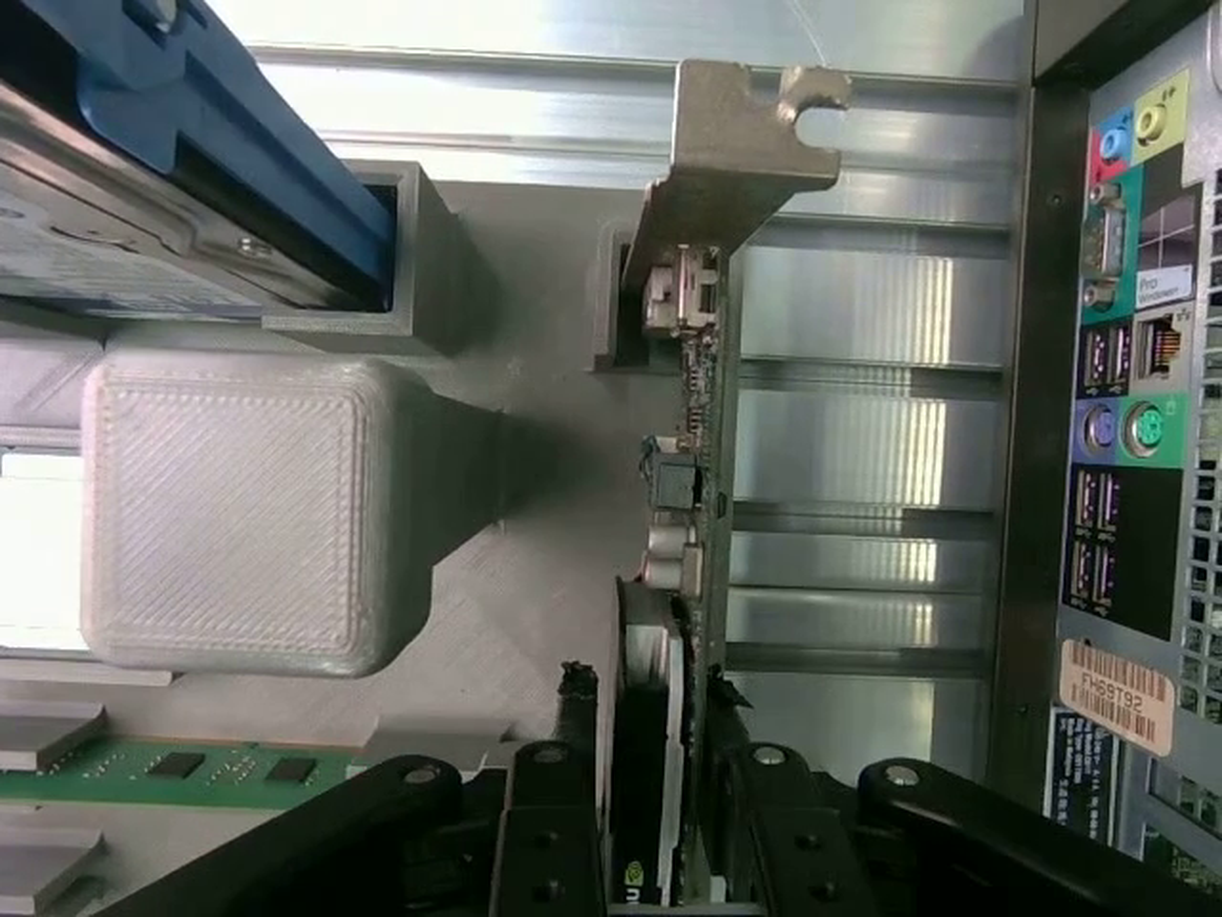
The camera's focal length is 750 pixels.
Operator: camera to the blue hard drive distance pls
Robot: 0.082 m
